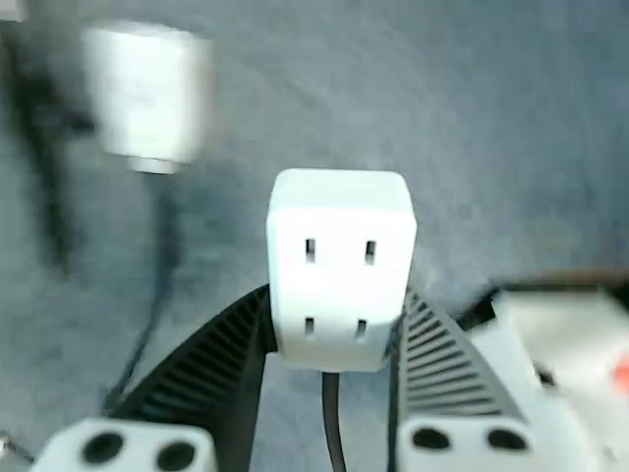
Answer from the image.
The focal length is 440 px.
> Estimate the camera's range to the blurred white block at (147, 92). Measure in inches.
7.6in
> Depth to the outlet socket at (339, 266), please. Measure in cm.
10.6cm
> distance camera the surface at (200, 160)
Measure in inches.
8.0in
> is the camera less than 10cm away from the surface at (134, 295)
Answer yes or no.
No
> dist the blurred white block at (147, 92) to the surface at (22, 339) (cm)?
15.4cm
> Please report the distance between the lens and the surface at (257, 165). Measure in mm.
205mm
